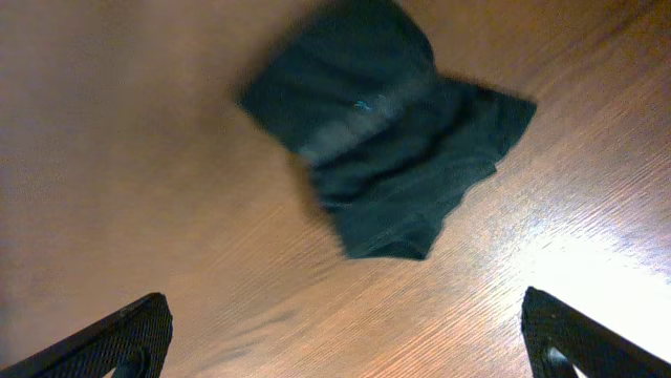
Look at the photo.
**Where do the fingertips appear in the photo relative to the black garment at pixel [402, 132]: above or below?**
Below

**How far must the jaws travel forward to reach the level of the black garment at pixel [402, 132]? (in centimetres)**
Approx. 15.1 centimetres

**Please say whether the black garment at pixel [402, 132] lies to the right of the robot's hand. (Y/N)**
Y

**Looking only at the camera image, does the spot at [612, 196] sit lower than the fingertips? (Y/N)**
N

